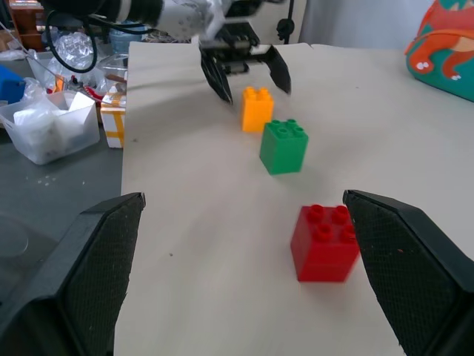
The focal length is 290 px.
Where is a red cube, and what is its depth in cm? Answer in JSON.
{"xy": [324, 242], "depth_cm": 15.9}
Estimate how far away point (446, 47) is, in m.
0.476
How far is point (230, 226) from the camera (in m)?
0.227
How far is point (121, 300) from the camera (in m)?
0.081
